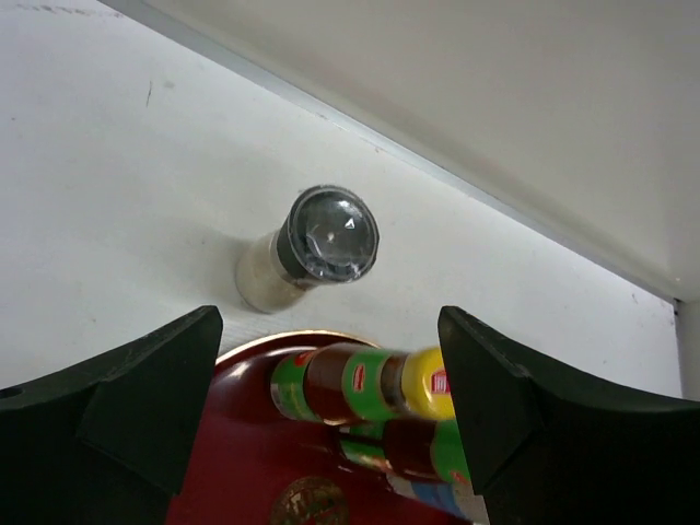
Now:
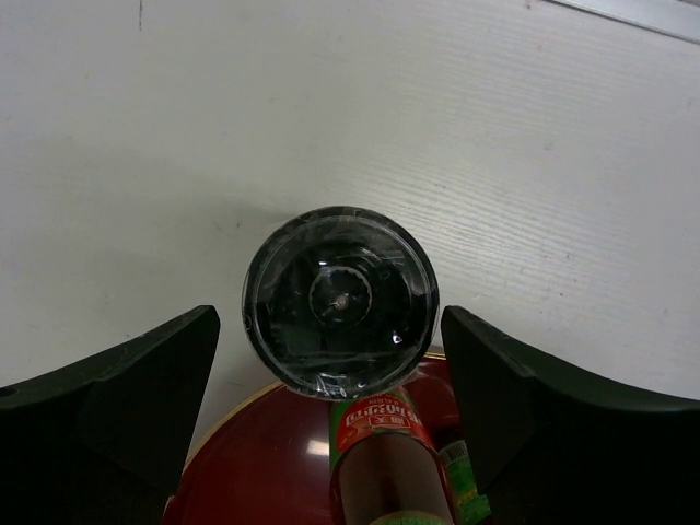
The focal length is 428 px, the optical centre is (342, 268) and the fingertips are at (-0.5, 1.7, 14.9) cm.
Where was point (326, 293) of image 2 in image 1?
[321, 232]
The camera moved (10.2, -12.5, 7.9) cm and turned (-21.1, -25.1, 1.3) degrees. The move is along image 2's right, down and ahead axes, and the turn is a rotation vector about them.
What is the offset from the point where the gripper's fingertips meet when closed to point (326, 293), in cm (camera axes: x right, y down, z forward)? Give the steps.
In image 1: (321, 232)
Lens distortion: small
With the camera's turn undone = (321, 232) rotated by (21.1, 25.1, -1.3) degrees = (526, 44)
Shift in y = 44 − 293 = -249 px
Pixels from centre = 44 − 268 = -224 px
Depth = (focal length × move down − pixels from centre × move ahead) ÷ shift = (428 × (-12.5) − (-224) × 7.9) ÷ (-249) = (-5350 − (-1769.6)) ÷ (-249) = -3580.4 ÷ (-249) = 14.4 cm
Right of the camera = (x − centre x) × depth ÷ focal length = (326 − 342) × 14.4 ÷ 428 = -0.5 cm
Down from the camera = (y − centre y) × depth ÷ focal length = (293 − 268) × 14.4 ÷ 428 = 0.8 cm
From the fingertips = (right, down, depth) − fingertips = (-0.5, 0.8, 14.4) − (-0.5, 1.7, 14.9) = (0.0, -0.9, -0.5) cm
Is that point where the fingertips would close? yes
